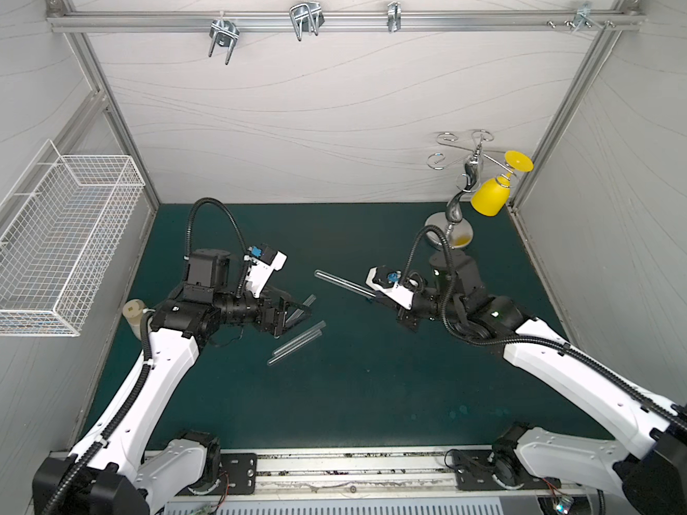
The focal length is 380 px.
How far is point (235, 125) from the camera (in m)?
1.054
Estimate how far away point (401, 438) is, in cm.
78.8
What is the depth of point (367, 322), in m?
0.972
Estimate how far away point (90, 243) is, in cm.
62.4
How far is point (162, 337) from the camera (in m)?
0.519
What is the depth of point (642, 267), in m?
0.799
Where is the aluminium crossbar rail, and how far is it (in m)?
(530, 20), 0.819 m
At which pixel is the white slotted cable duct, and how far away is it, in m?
(218, 513), 0.707 m
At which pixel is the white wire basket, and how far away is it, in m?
(53, 240), 0.727 m
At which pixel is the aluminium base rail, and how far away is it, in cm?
(282, 475), 75.9 cm
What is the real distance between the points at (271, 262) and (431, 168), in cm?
49.9
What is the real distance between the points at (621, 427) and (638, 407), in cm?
3.1
